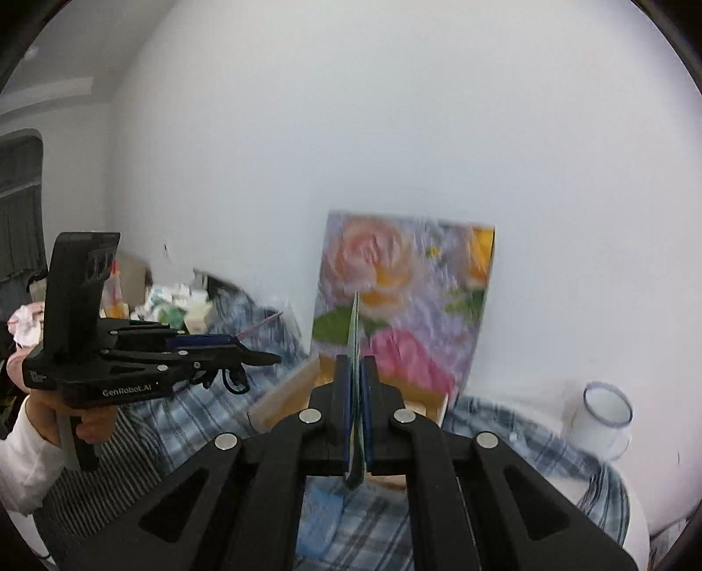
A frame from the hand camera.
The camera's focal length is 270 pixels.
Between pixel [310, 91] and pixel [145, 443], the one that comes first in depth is pixel [145, 443].
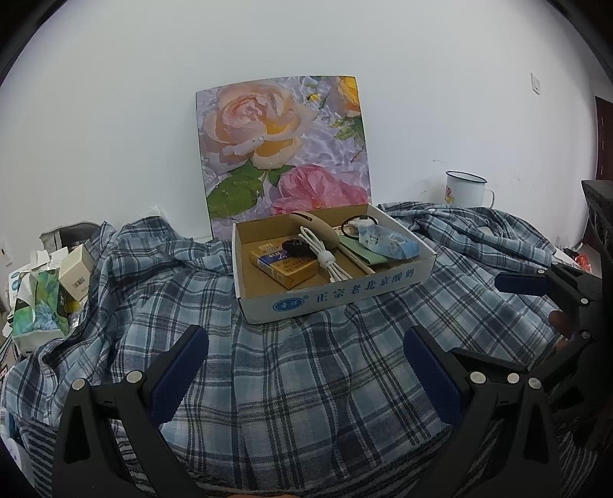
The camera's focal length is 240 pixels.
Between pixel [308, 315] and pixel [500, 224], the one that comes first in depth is pixel [308, 315].
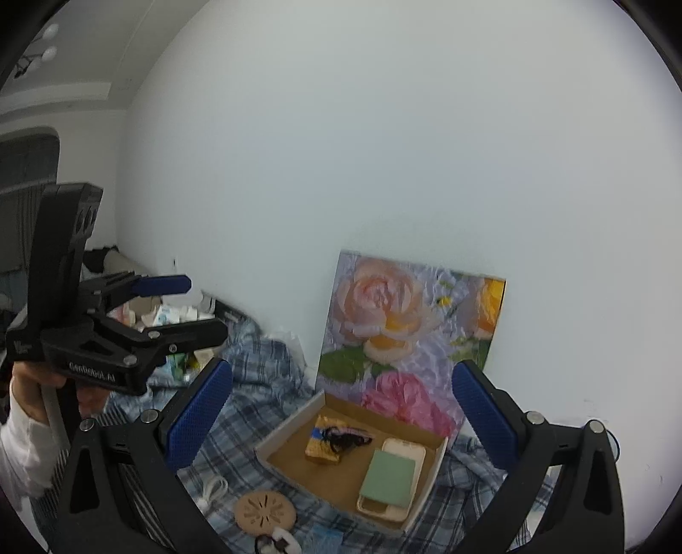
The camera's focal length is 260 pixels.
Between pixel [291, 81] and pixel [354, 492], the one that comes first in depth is pixel [354, 492].
